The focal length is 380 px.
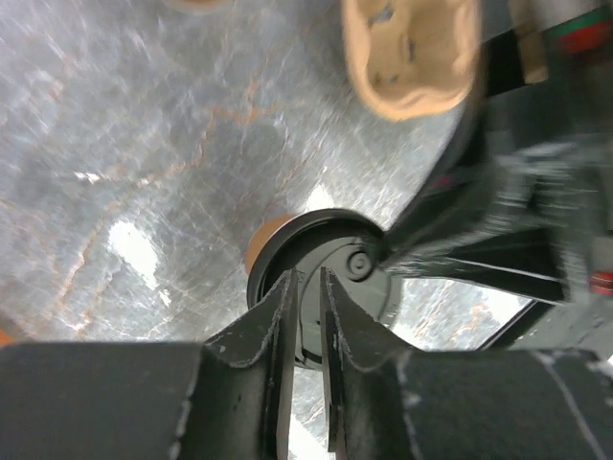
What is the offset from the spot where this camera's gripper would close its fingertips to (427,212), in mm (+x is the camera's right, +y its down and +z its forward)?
(51, -27, 11)

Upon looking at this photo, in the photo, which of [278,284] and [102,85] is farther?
[102,85]

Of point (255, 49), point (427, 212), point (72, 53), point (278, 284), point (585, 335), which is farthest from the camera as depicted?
point (585, 335)

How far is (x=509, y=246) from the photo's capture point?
0.144 metres

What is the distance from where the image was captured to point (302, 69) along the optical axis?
26.9cm

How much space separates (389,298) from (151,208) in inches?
6.52

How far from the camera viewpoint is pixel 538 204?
9.9cm

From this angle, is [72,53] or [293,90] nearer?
[72,53]

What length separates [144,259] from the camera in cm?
25.5

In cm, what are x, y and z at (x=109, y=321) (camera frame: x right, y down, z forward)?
(-13.8, 6.2, 25.4)

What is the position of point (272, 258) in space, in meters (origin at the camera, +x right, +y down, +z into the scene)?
(-0.019, 0.013, 0.182)

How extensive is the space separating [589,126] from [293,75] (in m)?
0.227

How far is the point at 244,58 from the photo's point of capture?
0.256 meters

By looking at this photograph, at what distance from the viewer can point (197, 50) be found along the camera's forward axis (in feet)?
0.805

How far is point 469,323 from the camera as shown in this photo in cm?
35.9

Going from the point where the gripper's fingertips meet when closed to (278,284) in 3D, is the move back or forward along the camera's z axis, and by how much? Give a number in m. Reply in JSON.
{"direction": "back", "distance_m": 0.021}

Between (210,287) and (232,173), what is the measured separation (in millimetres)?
84

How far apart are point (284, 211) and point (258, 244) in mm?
32

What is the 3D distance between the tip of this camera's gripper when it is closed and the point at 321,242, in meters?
0.033

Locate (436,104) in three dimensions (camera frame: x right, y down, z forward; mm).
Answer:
(86, -87, 259)

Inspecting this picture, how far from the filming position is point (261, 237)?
0.901 feet

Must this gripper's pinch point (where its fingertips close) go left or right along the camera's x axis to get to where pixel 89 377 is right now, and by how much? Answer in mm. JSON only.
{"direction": "left", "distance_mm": 18}

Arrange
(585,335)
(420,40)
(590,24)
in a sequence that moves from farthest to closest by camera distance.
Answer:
1. (585,335)
2. (420,40)
3. (590,24)

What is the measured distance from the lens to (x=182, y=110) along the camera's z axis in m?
0.248

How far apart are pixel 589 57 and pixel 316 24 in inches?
8.90

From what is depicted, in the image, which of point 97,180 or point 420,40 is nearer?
point 97,180

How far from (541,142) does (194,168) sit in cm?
22.2
